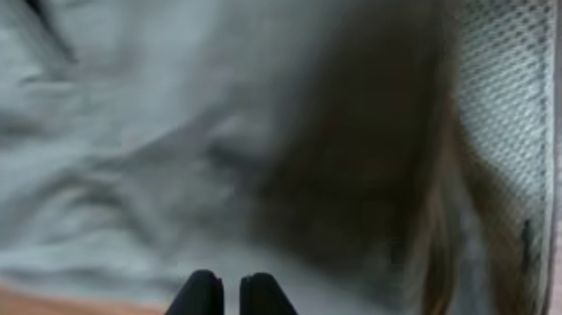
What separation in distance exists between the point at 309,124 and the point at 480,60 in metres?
0.045

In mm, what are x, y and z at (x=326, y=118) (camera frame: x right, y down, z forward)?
(11, -10, 148)

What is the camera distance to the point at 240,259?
0.186m

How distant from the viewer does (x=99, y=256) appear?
212 millimetres

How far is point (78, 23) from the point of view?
153mm

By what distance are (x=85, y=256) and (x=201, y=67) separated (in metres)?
0.104

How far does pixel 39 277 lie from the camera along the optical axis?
23.9 centimetres

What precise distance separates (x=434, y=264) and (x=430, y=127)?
0.042 metres

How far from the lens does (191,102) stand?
0.516 feet

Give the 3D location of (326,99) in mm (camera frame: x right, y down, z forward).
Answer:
(11, -15, 145)

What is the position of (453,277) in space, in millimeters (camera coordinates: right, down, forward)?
(46, 31, 162)

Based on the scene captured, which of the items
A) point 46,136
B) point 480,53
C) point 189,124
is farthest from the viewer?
point 46,136

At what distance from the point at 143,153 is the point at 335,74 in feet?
0.223

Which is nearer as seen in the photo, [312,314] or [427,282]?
[427,282]

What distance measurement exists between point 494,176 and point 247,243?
0.076 metres

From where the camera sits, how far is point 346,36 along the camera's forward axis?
133mm

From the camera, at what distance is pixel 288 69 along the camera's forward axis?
0.143m

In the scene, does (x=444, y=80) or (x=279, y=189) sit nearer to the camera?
(x=444, y=80)

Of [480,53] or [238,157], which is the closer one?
[480,53]

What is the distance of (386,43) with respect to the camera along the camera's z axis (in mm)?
131

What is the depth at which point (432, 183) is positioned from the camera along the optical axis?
5.83 inches

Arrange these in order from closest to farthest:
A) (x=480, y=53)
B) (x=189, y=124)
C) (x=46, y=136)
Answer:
(x=480, y=53)
(x=189, y=124)
(x=46, y=136)

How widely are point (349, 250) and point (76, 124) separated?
91 mm
